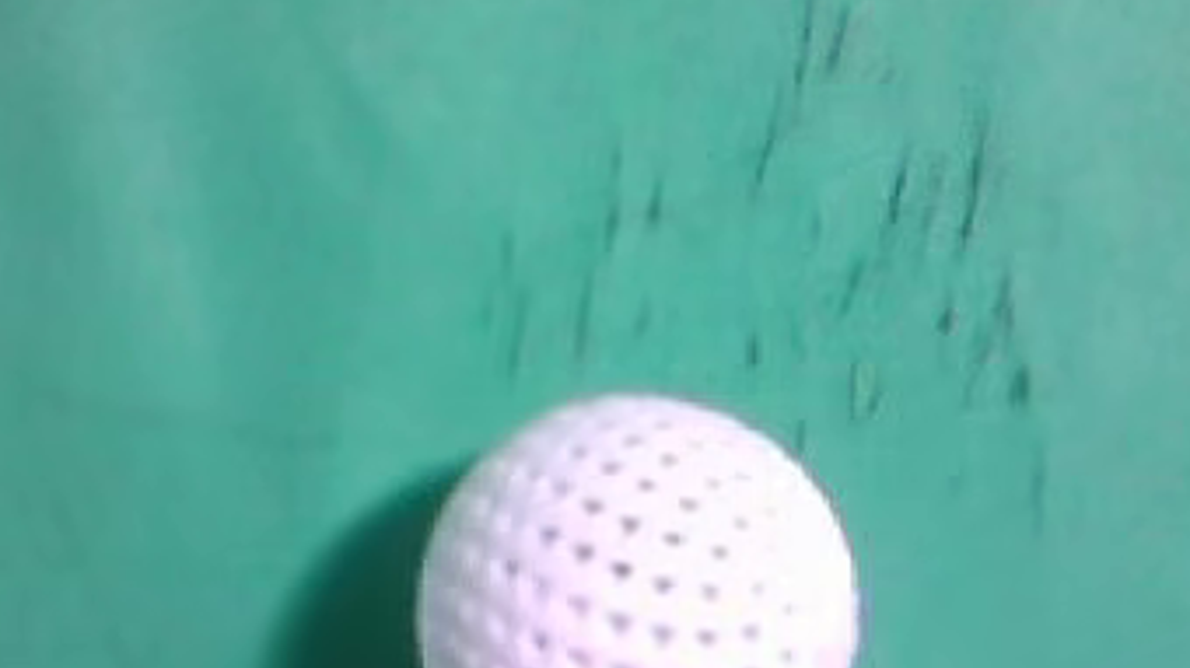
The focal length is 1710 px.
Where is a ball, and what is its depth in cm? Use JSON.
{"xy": [642, 610], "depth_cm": 14.2}
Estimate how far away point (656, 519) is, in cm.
14.4
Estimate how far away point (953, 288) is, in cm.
17.8
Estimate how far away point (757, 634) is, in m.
0.144
